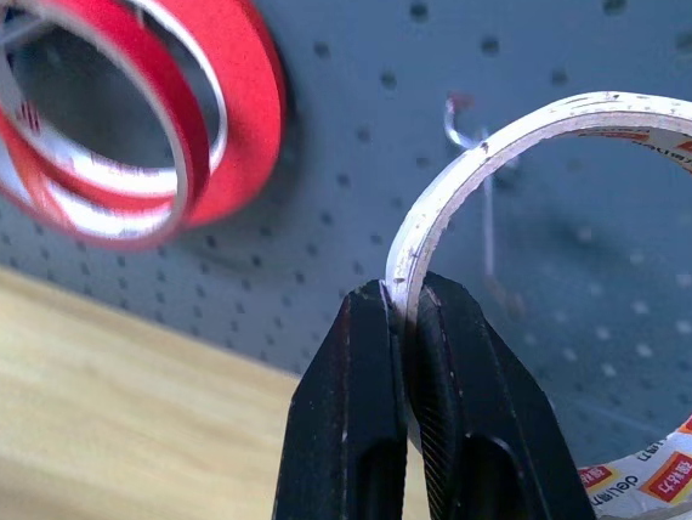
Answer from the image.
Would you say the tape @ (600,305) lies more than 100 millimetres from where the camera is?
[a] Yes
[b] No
a
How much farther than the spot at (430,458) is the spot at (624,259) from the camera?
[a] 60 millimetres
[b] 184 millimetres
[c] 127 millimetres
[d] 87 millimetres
c
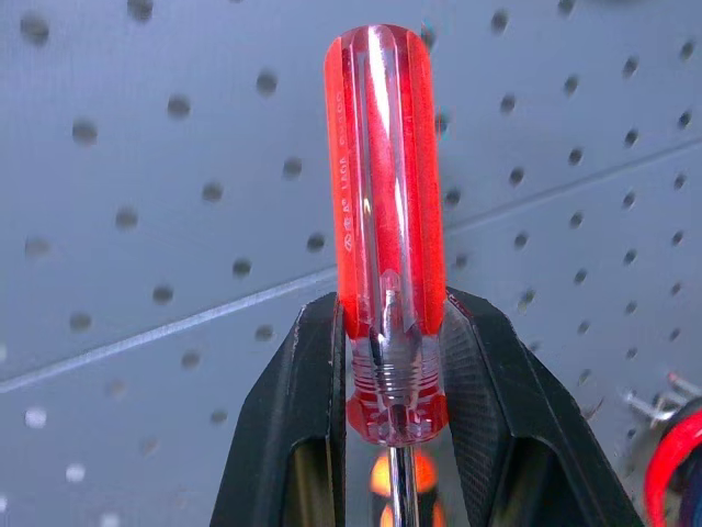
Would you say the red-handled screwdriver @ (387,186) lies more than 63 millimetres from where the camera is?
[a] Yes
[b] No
a
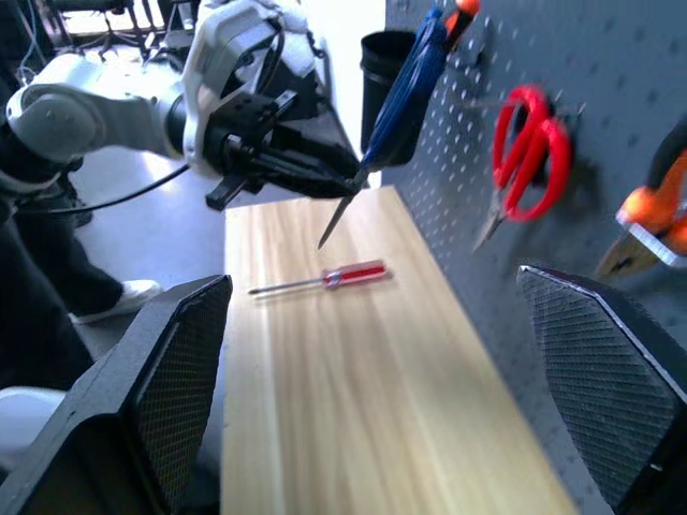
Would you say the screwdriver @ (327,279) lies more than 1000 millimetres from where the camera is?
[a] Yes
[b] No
b
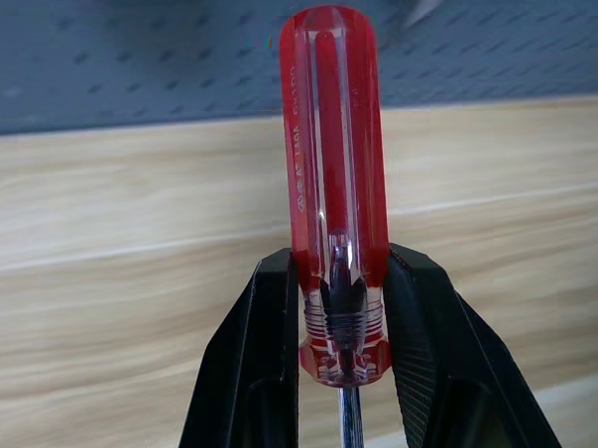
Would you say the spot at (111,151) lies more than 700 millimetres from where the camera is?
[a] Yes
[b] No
b
